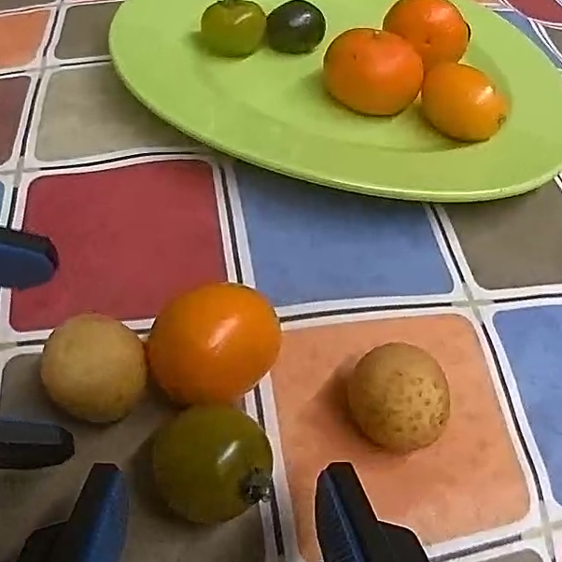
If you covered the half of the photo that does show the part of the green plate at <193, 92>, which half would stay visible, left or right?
right

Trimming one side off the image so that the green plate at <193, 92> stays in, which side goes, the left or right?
right

